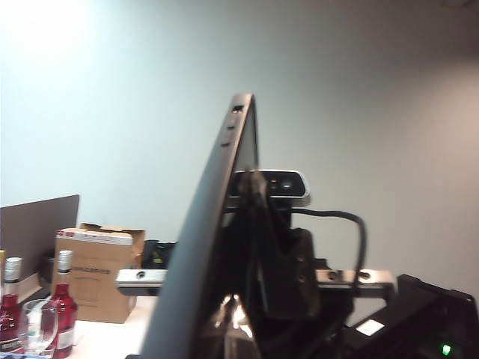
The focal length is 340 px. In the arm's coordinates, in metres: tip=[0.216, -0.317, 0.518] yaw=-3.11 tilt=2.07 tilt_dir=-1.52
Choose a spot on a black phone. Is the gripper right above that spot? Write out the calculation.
Black phone: pixel (212, 217)
Going straight down, the gripper lands at: (212, 316)
Offset right in the image ≈ -0.001 m
Offset up in the image ≈ -0.001 m
Image right, in the arm's axes = (cos(yaw), sin(yaw)) = (cos(-3.11), sin(-3.11)) = (-1.000, -0.032)
Image up, in the arm's axes = (-sin(yaw), cos(yaw)) = (0.032, -1.000)
Move = offset right * image right + offset up * image up = -0.001 * (-1.000, -0.032) + (-0.001) * (0.032, -1.000) = (0.001, 0.001) m
Target = tip + move = (0.216, -0.317) + (0.001, 0.001) = (0.217, -0.316) m
Length of the move = sqrt(0.001^2 + 0.001^2) = 0.001 m
Lined up (within 0.02 m)? 0.001 < 0.02, so yes
